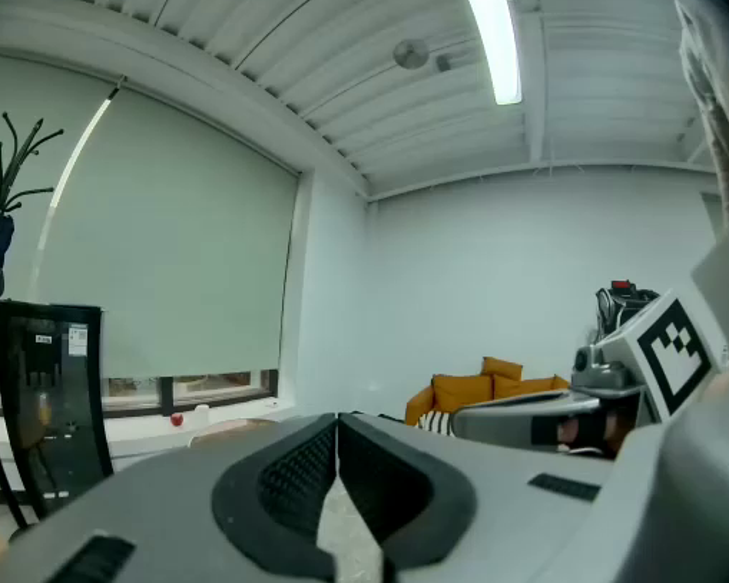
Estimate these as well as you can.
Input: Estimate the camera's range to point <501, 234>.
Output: 6.3 ft, roughly.
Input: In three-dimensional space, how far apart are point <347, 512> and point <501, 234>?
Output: I get 8.0 ft.
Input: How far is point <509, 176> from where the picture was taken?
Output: It's about 6.4 ft away.
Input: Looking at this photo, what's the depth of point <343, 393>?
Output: Estimated at 6.8 ft.
